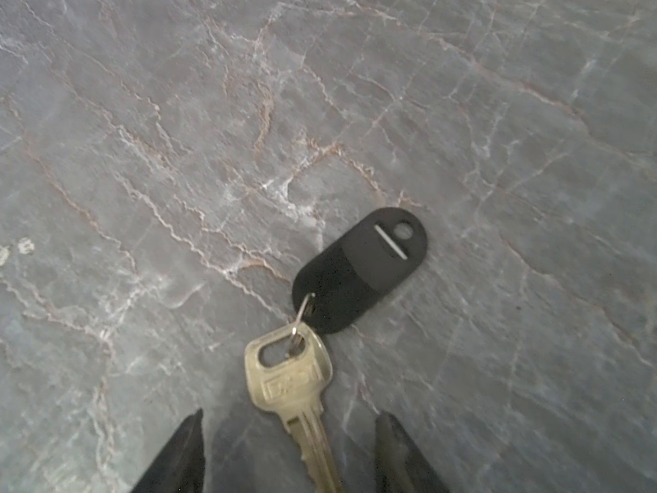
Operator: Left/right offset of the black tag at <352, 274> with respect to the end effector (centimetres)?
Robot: 2.2 cm right
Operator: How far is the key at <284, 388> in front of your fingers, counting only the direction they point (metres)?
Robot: 0.013 m
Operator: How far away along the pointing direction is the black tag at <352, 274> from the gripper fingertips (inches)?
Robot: 1.3 in
